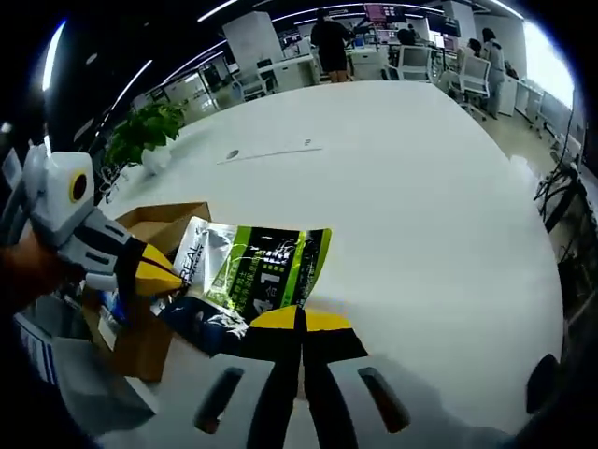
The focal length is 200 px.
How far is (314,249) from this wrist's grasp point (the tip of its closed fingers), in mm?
37

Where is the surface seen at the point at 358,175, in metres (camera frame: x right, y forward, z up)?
(0.097, 0.309, 0.076)

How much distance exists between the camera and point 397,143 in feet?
1.110

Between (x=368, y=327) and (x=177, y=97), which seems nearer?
(x=368, y=327)

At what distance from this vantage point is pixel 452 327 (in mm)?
135

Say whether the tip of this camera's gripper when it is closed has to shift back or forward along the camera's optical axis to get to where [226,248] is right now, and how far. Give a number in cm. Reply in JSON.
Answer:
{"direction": "forward", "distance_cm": 4.0}

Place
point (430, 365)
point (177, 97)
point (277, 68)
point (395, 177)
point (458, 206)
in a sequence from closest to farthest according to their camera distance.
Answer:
point (430, 365), point (458, 206), point (395, 177), point (277, 68), point (177, 97)

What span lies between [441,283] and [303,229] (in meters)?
0.192

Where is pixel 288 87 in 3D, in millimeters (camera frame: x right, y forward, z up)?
(-178, 2567, 2093)

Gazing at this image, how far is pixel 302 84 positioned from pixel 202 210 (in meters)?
3.019

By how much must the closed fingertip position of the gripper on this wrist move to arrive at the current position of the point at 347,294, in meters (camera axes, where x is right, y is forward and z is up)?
(0.040, 0.071, -0.024)

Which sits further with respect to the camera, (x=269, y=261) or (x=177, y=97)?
(x=177, y=97)

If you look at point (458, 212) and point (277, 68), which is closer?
point (458, 212)

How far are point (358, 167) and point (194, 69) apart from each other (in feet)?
22.102

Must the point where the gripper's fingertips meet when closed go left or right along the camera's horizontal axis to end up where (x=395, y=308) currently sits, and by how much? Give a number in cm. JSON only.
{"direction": "right", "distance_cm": 8.8}

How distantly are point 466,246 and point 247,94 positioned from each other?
3.614m

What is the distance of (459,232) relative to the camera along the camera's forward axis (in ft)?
0.639

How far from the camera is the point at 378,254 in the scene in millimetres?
216

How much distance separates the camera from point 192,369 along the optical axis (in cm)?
17.5

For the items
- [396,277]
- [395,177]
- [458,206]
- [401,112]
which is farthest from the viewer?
[401,112]

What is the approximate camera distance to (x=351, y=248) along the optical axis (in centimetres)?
23.2

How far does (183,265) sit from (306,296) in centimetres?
12.7

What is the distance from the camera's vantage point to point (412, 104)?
0.448 metres

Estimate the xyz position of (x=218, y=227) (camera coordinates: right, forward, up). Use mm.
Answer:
(-81, 183, -6)

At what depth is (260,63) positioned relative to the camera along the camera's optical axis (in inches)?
156.13

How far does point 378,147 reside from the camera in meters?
0.344

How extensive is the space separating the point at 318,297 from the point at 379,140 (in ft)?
1.068
